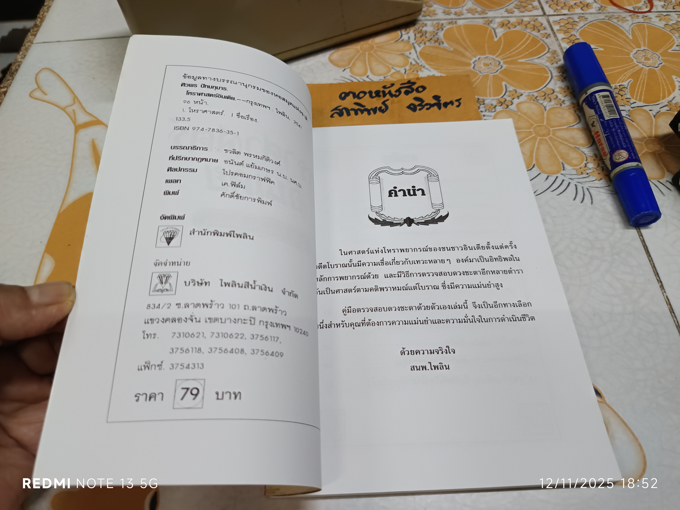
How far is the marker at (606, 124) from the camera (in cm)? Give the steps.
Edge pixels: (574, 44), (648, 225)
True span parallel to the image plane ≈ 12.1 cm
Span in pixels = √((648 - 574)² + (225 - 44)²) = 196 px
Focal length ≈ 470 px
Distance = focal length × true span / span in pixels = 470 × 12.1 / 196 = 29.0 cm
